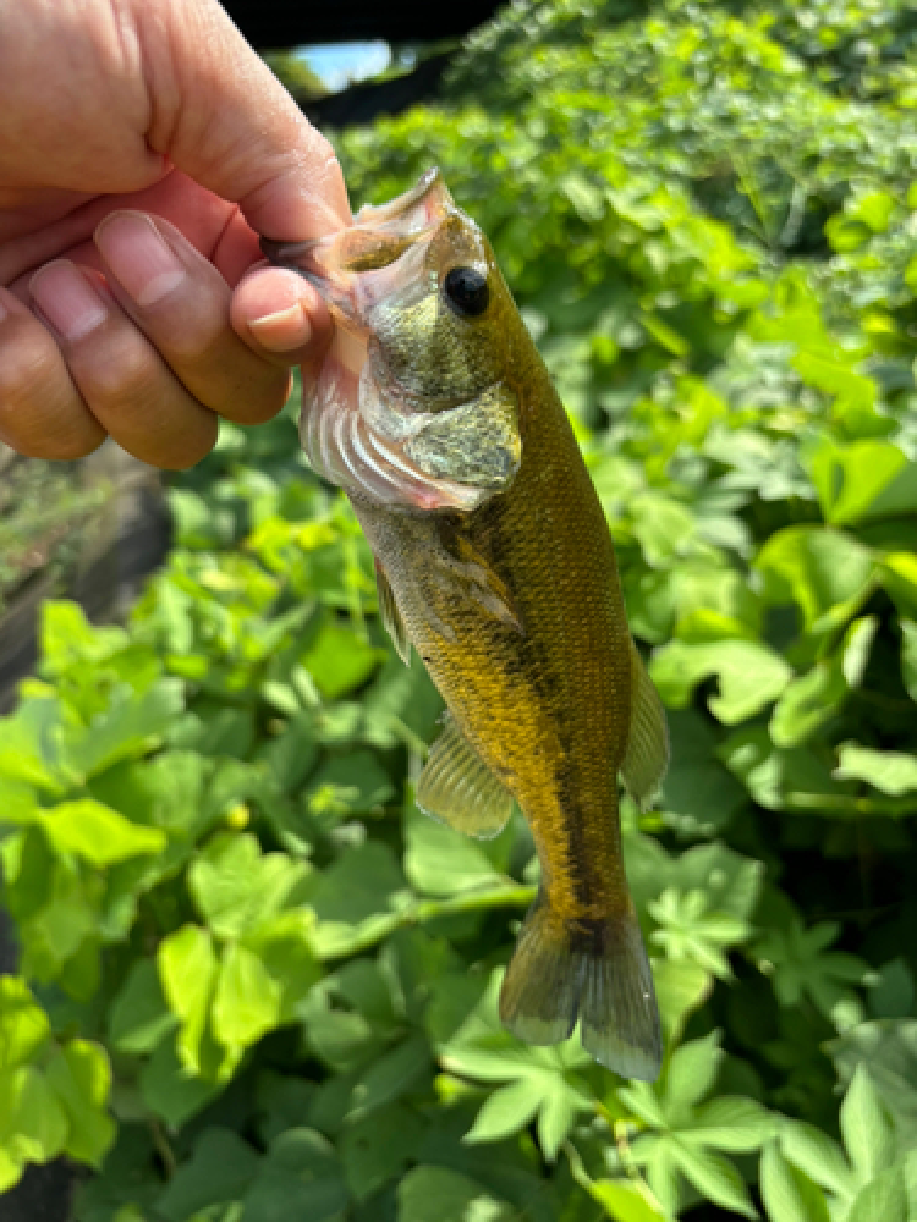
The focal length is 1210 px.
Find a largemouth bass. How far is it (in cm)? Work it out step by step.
Position in the image: (492, 590)
Edges: (382, 208), (632, 1074)
Apparent size = √((632 − 382)² + (1074 − 208)²) = 901 px
Physical size ≈ 18.5 cm
Depth = focal length × physical size ÷ apparent size = 1210 × 18.5 ÷ 901 = 24.8 cm
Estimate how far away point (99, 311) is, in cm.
27.7
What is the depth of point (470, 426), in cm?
24.3
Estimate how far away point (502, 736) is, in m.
0.26
